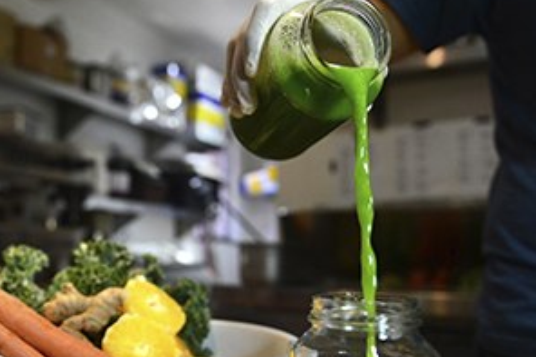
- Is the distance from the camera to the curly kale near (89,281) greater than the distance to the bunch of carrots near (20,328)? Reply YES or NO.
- YES
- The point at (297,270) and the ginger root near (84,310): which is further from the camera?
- the point at (297,270)
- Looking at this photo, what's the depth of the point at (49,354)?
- around 0.648 m
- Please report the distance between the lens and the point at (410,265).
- around 2.705 m
